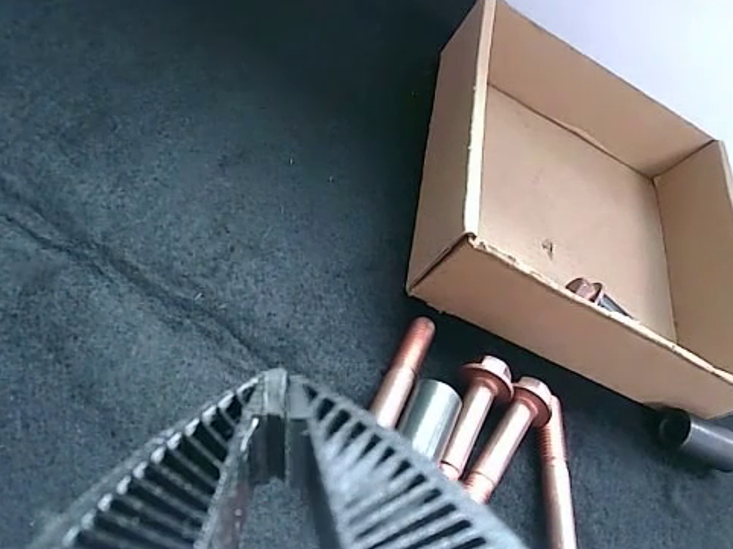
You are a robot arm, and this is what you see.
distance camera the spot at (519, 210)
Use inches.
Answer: 16.9 in
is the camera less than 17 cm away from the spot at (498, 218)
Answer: No
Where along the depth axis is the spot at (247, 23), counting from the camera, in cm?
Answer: 41.3 cm
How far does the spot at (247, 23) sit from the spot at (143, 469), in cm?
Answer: 36.1 cm
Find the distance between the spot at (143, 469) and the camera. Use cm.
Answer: 10.0 cm
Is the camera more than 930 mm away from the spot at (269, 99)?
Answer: No
